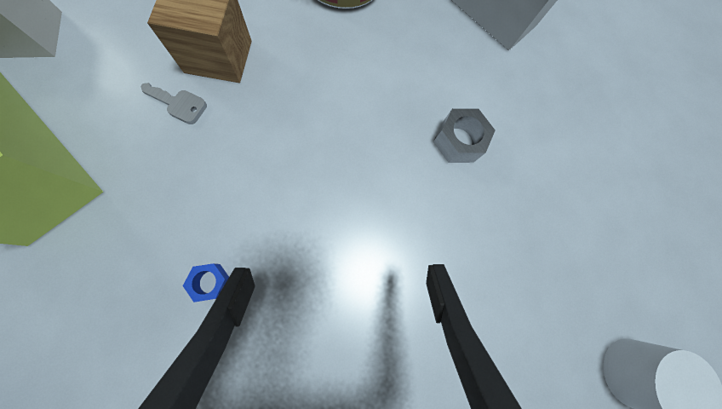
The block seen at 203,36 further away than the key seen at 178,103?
no

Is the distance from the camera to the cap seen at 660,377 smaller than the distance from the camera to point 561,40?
yes

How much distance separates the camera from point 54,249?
Somewhere near 0.166 meters.

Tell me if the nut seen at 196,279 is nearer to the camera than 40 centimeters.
yes

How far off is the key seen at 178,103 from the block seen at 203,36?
Approximately 0.050 meters.

